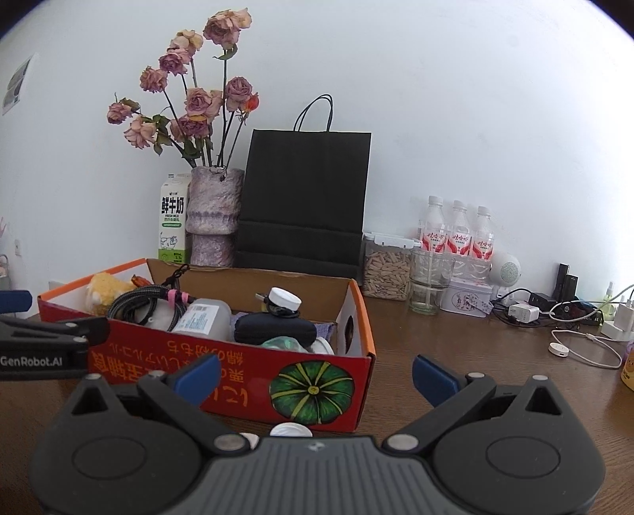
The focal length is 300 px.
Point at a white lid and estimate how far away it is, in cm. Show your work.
Pixel: (280, 297)
Opposite edges: (269, 292), (299, 305)
Size in pixels = √((299 - 269)² + (305 - 292)²) = 33 px
Physical size ≈ 3.0 cm
Depth = focal length · physical size / size in pixels = 300 · 3.0 / 33 = 27.3 cm
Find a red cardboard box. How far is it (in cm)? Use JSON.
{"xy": [265, 385], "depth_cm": 20.0}
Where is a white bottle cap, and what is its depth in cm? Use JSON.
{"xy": [287, 428], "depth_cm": 19.7}
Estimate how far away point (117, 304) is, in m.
0.26
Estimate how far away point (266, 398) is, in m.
0.20
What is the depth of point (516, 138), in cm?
55.8
